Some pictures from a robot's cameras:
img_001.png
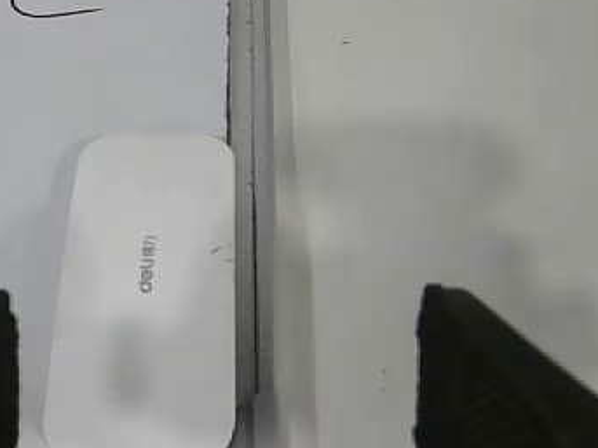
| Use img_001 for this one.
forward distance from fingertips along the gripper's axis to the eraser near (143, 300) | 15 cm |
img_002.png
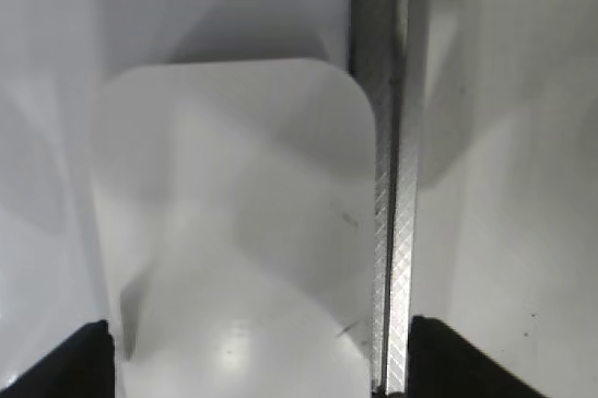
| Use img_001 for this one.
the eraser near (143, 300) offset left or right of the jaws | Left 2 cm |
